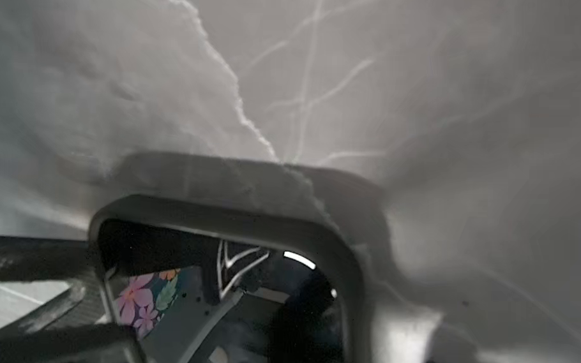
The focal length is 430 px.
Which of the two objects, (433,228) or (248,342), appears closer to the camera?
(433,228)

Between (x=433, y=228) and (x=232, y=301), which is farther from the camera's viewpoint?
(x=232, y=301)

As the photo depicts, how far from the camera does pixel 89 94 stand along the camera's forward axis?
0.379 ft

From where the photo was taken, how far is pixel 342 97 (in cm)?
8.2

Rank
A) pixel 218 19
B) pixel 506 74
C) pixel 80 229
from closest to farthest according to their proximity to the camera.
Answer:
1. pixel 506 74
2. pixel 218 19
3. pixel 80 229

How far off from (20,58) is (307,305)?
0.330 feet

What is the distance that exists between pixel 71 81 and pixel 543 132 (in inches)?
4.42

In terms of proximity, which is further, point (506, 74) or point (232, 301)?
point (232, 301)

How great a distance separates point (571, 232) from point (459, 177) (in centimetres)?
2.1

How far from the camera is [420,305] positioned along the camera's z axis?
0.09 m

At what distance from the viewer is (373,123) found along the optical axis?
0.08 meters

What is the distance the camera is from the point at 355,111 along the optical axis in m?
0.08

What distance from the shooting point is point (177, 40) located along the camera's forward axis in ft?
0.31

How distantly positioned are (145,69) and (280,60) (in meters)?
0.04

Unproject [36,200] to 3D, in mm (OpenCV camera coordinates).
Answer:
(-79, 5, 145)

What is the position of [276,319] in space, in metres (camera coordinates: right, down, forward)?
(-0.003, 0.030, 0.107)

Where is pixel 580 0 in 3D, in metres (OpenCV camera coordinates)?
(0.044, -0.025, 0.059)

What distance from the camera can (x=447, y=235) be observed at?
0.08m

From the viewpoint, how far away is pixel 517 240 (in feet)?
0.25

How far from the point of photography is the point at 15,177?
5.77 inches

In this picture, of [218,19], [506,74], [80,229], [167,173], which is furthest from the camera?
[80,229]
